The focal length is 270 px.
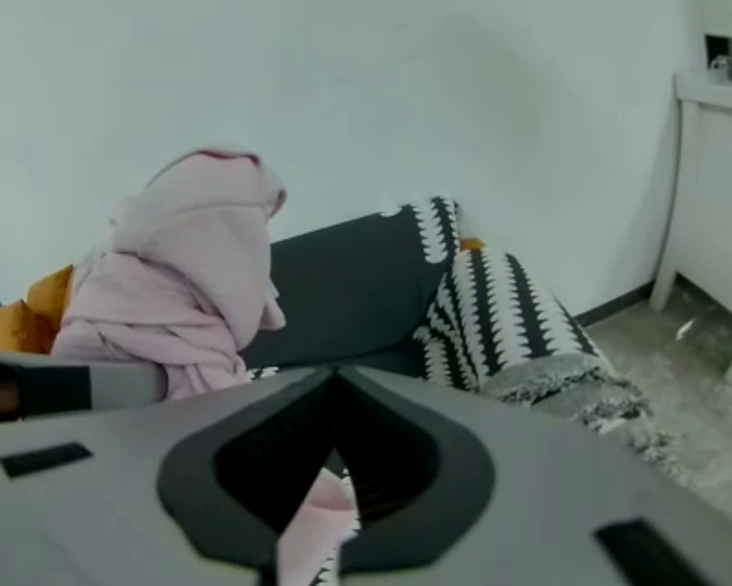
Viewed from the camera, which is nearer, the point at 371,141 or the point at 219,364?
the point at 219,364

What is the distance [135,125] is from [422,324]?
30.90 inches

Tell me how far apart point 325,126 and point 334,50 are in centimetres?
14.8

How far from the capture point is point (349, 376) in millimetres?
102

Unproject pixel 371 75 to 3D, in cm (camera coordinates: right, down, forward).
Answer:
(1.9, -39.3, 40.3)

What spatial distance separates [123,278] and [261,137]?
18.22 inches

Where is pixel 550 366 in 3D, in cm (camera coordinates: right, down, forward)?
(21.9, 9.5, 30.8)

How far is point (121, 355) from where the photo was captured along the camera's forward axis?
0.116m

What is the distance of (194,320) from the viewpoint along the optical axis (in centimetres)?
13.7

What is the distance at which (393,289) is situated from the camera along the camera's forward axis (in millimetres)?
581

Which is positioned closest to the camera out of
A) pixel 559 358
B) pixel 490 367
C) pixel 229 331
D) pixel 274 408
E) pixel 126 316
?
pixel 274 408

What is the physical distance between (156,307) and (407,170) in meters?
0.510

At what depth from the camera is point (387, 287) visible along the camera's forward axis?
0.580 meters

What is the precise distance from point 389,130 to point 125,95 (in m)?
0.593

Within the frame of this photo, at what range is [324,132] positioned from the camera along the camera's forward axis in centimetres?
46.2

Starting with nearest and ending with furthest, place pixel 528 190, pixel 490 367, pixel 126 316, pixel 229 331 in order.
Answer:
pixel 126 316 < pixel 229 331 < pixel 490 367 < pixel 528 190

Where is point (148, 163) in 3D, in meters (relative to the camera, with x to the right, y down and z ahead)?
(-0.493, -0.272, 0.462)

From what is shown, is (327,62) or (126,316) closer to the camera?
(126,316)

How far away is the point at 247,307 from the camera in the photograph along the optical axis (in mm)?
155

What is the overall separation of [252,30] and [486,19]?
452 mm

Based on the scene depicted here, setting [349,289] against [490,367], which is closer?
[490,367]

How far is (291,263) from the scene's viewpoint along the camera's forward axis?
0.571 metres

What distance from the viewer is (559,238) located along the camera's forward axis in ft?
2.078
